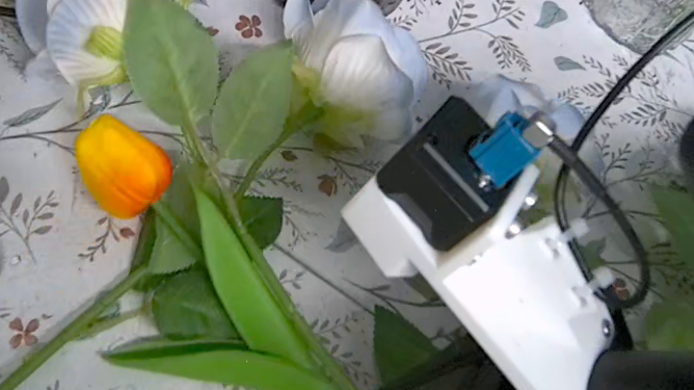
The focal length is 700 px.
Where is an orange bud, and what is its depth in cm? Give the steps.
Location: (126, 167)
Endpoints: (83, 130), (155, 201)
Apparent size = √((155 − 83)² + (201 − 130)²) = 101 px
Actual size ≈ 4.2 cm
Depth = focal length × actual size / apparent size = 700 × 4.2 / 101 = 29.1 cm
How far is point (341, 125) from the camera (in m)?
0.328
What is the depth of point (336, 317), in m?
0.325
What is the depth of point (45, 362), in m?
0.280
